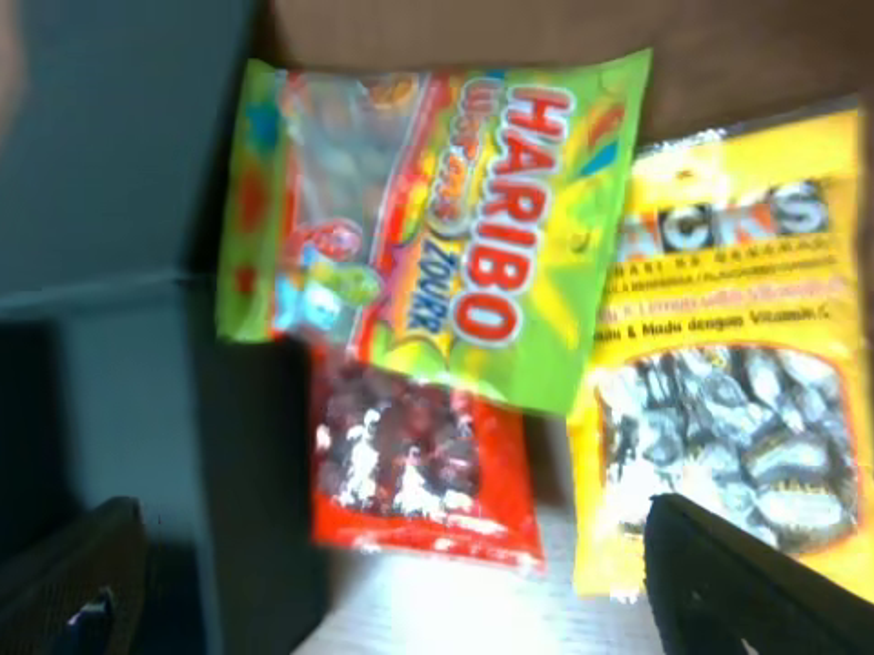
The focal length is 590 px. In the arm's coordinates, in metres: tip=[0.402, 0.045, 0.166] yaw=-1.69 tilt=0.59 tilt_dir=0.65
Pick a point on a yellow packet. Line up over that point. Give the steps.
Yellow packet: at (721, 417)
Spot straight below the gripper: (542, 414)
Offset right in the image ≈ 0.059 m
Offset up in the image ≈ 0.000 m
Image right, in the arm's axes = (cos(yaw), sin(yaw)) = (cos(-1.69), sin(-1.69)) = (-0.119, -0.993)
Image up, in the arm's axes = (-sin(yaw), cos(yaw)) = (0.993, -0.119)
Move = offset right × image right + offset up × image up = 0.059 × (-0.119, -0.993) + 0.000 × (0.993, -0.119) = (-0.007, -0.059) m
Target = tip + move = (0.402, 0.045) + (-0.007, -0.059) = (0.395, -0.014) m
Distance to move = √((-0.007)² + (-0.059)²) = 0.059 m
Already lined up (within 0.02 m)? 0.059 ≥ 0.02, so no
